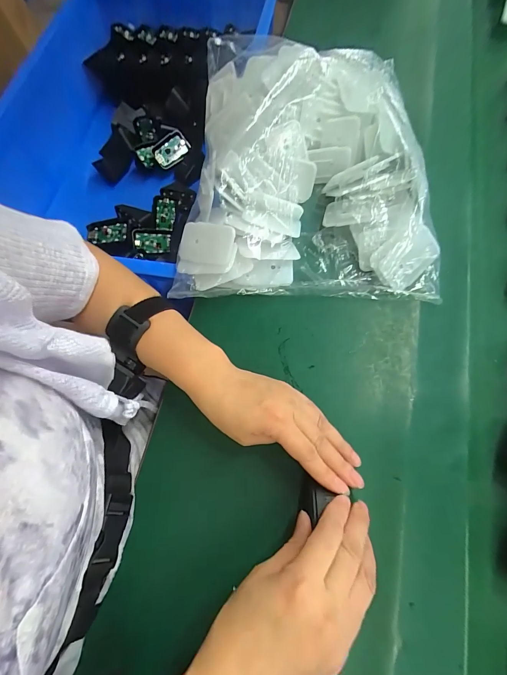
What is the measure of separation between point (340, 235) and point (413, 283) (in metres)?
0.10

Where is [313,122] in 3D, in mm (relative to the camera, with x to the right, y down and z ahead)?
(68, -245, 347)

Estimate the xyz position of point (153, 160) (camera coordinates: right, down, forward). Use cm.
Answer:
(-18.2, -32.4, 55.9)

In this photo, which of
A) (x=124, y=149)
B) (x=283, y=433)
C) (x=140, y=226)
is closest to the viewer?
(x=283, y=433)

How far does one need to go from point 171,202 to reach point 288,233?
0.942ft

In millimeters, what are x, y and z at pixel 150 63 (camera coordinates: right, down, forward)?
(-187, -499, 557)

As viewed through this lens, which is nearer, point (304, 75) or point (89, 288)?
point (89, 288)

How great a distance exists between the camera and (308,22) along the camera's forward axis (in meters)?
0.55

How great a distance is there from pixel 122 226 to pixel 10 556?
0.44 meters

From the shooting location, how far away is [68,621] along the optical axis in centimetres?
23.2

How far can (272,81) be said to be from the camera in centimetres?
34.2

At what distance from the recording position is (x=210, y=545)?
0.897ft

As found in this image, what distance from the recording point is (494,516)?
0.26 meters

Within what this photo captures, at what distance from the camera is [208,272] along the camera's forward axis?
33.8cm

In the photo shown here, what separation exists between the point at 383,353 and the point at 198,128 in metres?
0.51

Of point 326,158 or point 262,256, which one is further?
point 326,158

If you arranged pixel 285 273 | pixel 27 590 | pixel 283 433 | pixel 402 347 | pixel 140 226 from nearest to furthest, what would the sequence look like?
pixel 27 590 → pixel 283 433 → pixel 402 347 → pixel 285 273 → pixel 140 226

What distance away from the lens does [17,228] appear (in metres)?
0.23

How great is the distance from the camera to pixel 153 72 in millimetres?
557

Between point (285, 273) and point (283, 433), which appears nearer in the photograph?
point (283, 433)

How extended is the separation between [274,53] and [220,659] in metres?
0.55

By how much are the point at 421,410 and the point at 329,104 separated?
0.34 meters

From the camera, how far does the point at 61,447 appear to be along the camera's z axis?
0.605 feet
